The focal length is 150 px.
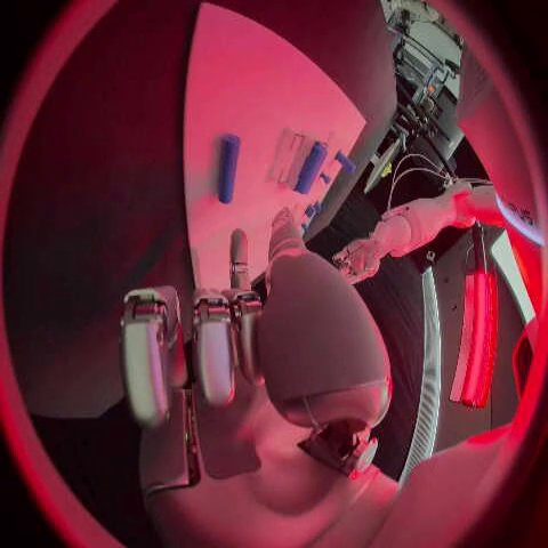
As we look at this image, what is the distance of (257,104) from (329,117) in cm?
13.8

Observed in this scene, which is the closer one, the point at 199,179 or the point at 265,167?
the point at 199,179

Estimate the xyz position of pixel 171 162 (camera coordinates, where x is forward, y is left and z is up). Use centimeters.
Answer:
(8.8, 7.2, 6.5)

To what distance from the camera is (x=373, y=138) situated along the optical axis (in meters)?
0.39

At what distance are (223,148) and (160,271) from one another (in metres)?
0.12

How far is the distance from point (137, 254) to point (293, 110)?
19.5cm

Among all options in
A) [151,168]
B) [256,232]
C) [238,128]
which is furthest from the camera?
[256,232]

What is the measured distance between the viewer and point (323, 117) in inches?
6.43

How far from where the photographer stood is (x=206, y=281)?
9.36 inches

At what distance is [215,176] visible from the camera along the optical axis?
124 millimetres

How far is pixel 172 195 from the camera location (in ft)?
0.35

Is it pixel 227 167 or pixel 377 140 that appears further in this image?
pixel 377 140

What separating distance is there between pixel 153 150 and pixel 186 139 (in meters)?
0.02

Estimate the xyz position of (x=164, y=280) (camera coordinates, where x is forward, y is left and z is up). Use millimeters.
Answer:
(159, 126, -7)

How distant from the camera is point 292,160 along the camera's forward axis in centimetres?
16.9

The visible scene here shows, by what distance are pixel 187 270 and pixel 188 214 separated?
7.7 centimetres

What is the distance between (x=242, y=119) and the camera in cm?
10.2

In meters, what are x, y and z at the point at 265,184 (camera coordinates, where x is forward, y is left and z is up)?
(0.186, 0.006, 0.092)

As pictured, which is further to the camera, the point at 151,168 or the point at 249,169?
the point at 249,169

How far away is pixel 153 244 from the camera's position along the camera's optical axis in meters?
0.12

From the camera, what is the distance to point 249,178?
160mm

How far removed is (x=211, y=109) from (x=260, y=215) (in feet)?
0.50

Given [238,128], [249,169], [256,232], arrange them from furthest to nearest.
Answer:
1. [256,232]
2. [249,169]
3. [238,128]
